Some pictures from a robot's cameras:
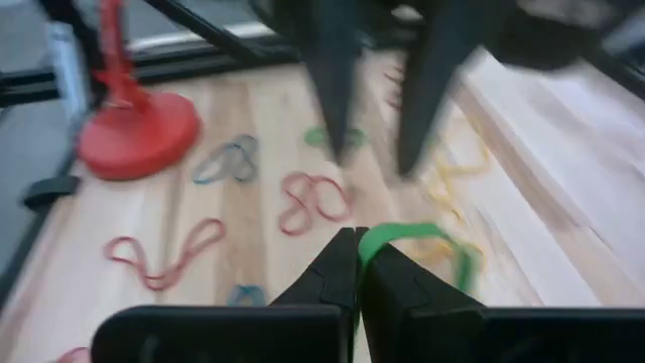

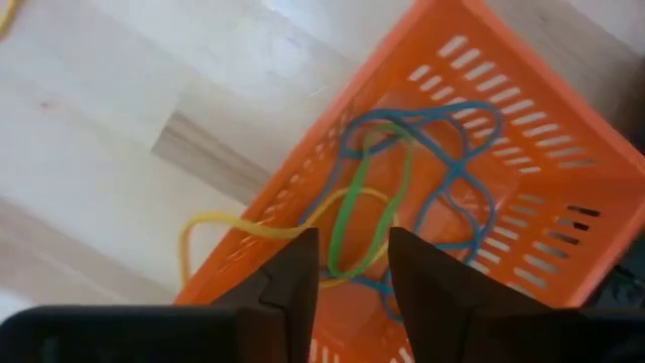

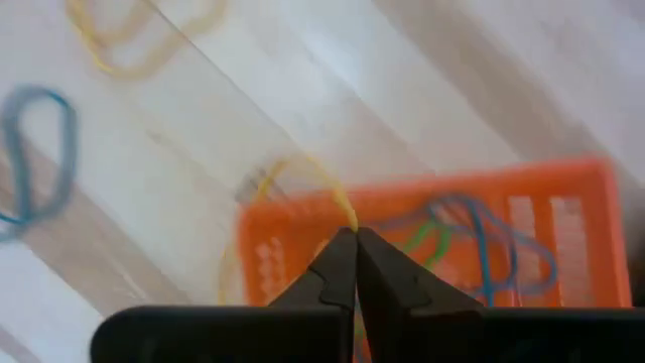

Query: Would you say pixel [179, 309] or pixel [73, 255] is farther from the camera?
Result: Pixel [73, 255].
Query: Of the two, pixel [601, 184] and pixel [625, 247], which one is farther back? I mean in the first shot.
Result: Pixel [601, 184].
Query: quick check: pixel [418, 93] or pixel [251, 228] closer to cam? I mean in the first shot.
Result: Pixel [418, 93].
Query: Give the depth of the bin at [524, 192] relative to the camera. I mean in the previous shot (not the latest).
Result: 16.4 cm.
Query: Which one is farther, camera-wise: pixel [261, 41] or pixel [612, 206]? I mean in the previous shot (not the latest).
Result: Pixel [261, 41].
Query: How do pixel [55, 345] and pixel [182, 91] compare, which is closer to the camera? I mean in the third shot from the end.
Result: Pixel [55, 345].
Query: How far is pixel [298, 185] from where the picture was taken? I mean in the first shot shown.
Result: 35.9 cm.
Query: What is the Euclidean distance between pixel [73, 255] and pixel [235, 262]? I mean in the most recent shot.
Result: 8.3 cm.
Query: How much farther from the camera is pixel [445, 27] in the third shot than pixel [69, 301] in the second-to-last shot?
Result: 3.1 cm.
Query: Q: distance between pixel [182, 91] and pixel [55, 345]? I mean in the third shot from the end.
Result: 36.2 cm.
